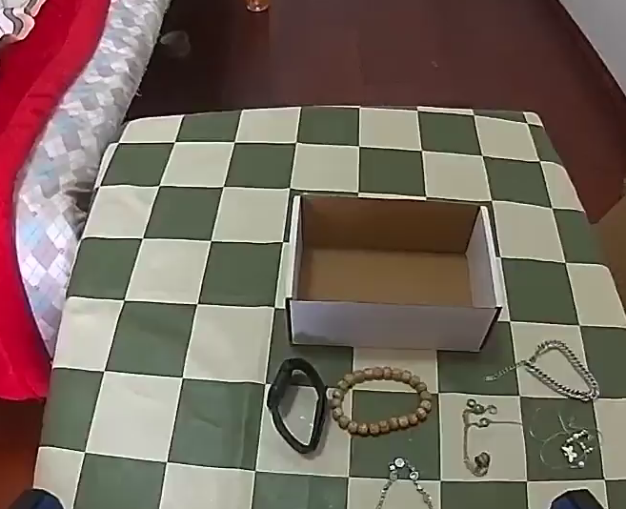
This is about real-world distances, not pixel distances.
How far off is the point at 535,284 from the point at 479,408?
0.159 m

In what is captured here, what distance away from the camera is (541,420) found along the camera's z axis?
0.474m

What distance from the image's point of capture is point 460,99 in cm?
151.0

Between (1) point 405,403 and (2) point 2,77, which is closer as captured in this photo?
(1) point 405,403

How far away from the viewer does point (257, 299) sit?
556 mm

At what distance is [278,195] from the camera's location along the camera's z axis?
2.113 ft

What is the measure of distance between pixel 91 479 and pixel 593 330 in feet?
1.605

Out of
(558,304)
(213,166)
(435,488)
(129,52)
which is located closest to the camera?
(435,488)

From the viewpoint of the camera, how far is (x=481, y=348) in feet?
1.696

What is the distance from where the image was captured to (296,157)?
2.243 feet

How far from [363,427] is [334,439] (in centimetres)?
2.6

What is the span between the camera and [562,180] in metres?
0.670

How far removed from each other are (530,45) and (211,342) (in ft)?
5.396

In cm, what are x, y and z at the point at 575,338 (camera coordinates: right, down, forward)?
(25.8, 7.7, 52.9)

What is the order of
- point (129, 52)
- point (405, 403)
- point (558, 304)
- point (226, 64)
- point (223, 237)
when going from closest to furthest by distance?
1. point (405, 403)
2. point (558, 304)
3. point (223, 237)
4. point (129, 52)
5. point (226, 64)

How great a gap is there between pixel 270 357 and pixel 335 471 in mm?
120

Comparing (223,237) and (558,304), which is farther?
(223,237)

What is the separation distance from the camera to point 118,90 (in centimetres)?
82.3

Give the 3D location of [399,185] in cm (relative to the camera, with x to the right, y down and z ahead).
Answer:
(9.8, -7.9, 65.6)

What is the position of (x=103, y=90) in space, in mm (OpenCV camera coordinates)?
(-302, -246, 795)

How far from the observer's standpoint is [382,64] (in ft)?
5.283

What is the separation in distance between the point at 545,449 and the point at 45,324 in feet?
1.866

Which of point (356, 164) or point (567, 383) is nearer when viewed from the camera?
point (567, 383)
